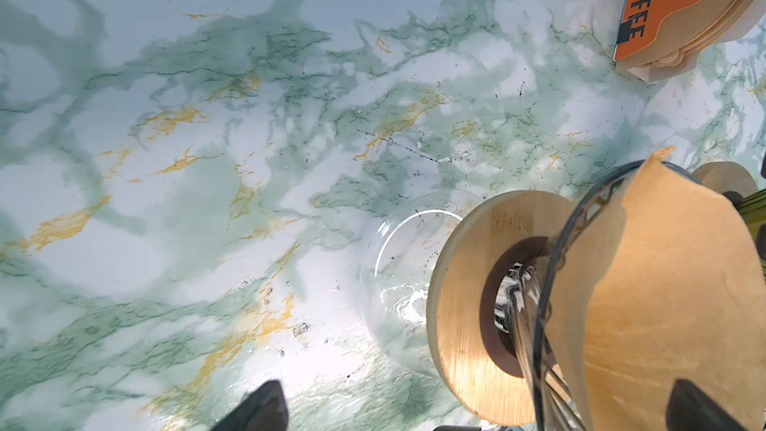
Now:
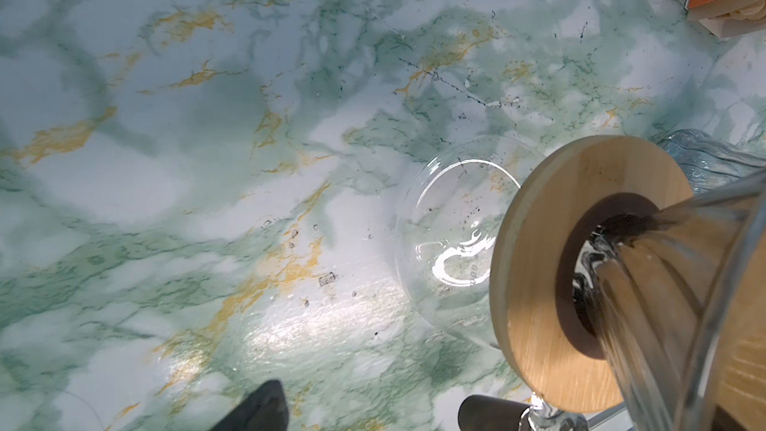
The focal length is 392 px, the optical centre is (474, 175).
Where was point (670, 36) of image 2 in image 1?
[601, 85]
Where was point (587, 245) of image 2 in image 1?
[507, 280]
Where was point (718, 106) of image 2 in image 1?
[654, 141]
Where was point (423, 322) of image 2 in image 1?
[391, 362]
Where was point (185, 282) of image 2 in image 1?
[171, 343]
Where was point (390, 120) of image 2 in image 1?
[351, 183]
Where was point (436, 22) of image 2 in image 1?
[388, 96]
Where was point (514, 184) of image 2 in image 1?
hidden
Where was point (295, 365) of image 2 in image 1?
hidden
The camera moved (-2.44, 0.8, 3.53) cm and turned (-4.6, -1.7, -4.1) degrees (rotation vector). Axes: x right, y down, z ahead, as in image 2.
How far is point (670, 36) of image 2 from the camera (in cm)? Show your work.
In image 1: (601, 85)
Lens distortion: small, but non-square pixels can throw off triangulation
Depth ≈ 32.4 cm
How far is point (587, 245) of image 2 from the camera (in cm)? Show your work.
In image 1: (507, 280)
Lens distortion: small
Corrected for the turn = (507, 280) rotated by (4.6, 1.7, 4.1) degrees = (512, 250)
Disparity in x = 512 - 587 = -75 px
Pixels from centre = 512 - 474 = 38 px
Depth = (focal length × move right - pixels from centre × move ahead) / disparity = (392 × (-2.44) - 38 × 3.53) / (-75) = (-956.48 - 134.14) / (-75) = -1090.62 / (-75) = 14.5 cm
